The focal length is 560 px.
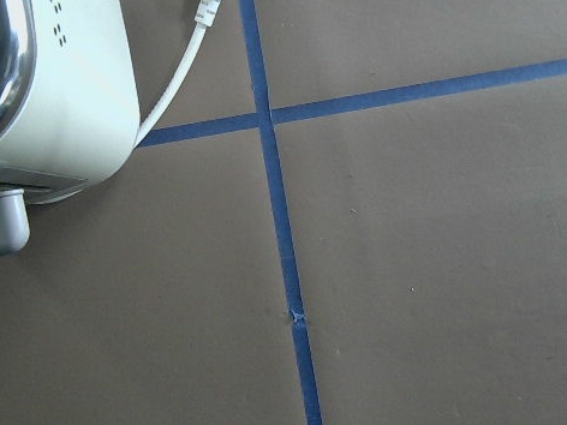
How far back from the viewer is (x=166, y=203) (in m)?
0.363

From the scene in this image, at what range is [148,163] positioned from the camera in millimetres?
363

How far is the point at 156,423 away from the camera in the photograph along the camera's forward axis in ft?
1.201

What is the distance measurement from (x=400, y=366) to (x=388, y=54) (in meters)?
0.201

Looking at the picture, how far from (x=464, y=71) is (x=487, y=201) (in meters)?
0.084

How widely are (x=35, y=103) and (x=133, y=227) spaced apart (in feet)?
0.575

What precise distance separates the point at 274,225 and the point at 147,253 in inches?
3.39

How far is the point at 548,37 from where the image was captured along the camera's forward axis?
0.363 meters

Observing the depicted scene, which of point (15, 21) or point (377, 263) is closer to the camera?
point (15, 21)

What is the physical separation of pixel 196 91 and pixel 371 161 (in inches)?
4.82

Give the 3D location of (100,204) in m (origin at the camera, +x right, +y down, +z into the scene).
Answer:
(-0.121, -0.005, 0.363)

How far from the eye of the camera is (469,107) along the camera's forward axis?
364 mm

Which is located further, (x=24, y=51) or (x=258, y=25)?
(x=258, y=25)

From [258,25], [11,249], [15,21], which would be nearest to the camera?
[15,21]

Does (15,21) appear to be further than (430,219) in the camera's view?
No

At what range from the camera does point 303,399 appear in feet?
1.204

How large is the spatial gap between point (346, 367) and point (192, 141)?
17.9 cm

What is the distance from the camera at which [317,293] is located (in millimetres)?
366

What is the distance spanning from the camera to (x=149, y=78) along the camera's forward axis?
0.361 meters

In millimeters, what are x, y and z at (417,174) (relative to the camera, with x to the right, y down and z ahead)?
(85, -24, 365)

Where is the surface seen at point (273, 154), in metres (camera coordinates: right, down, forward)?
(-0.007, -0.038, 0.364)

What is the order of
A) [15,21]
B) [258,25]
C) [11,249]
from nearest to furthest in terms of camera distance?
[15,21] → [11,249] → [258,25]

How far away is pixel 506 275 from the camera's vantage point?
14.44 inches
